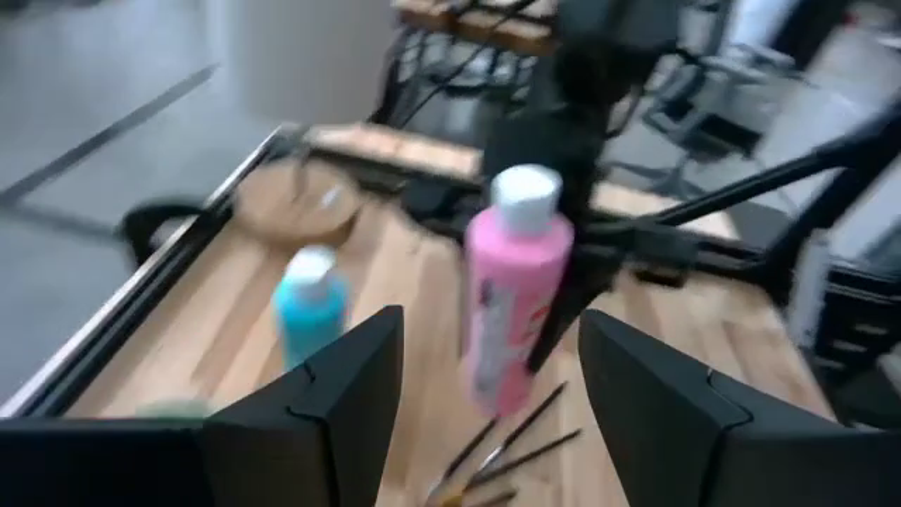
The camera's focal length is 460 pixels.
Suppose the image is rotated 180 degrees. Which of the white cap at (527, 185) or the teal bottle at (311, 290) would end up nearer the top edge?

the teal bottle

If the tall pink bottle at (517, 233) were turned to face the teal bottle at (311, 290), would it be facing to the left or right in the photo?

left

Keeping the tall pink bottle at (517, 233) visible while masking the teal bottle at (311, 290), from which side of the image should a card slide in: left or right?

left

